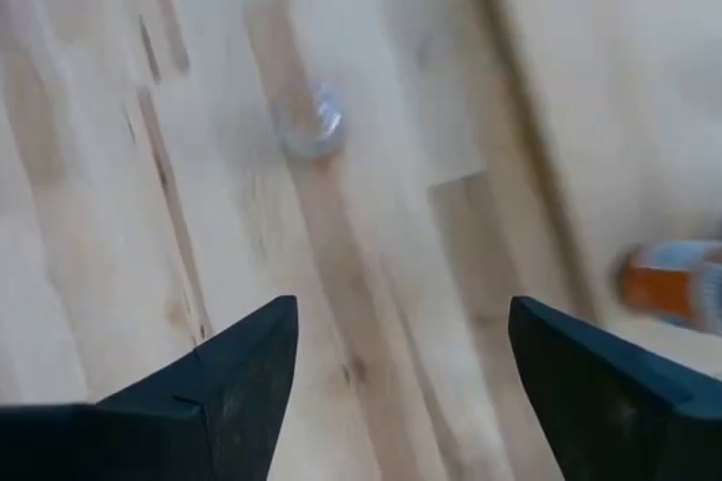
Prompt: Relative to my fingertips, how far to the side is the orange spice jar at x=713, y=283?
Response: 135 mm to the right

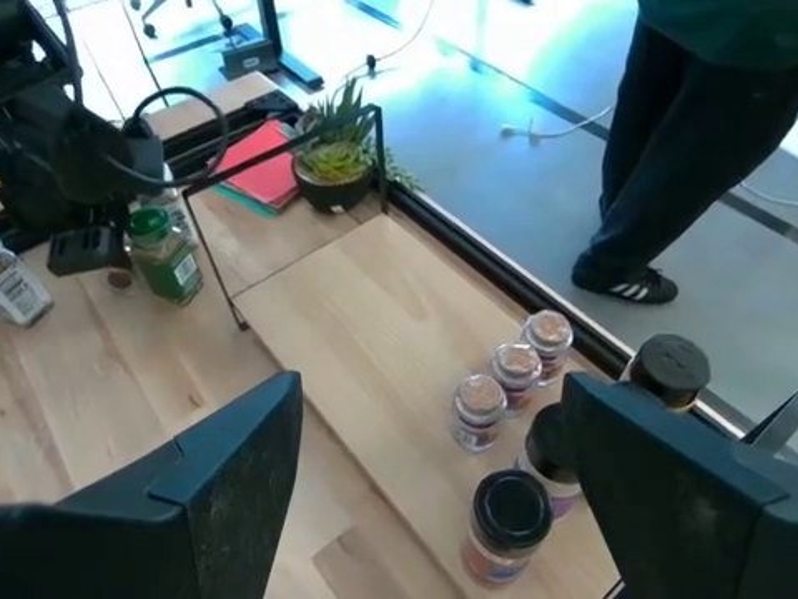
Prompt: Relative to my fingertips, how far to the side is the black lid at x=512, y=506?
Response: 61 mm to the right

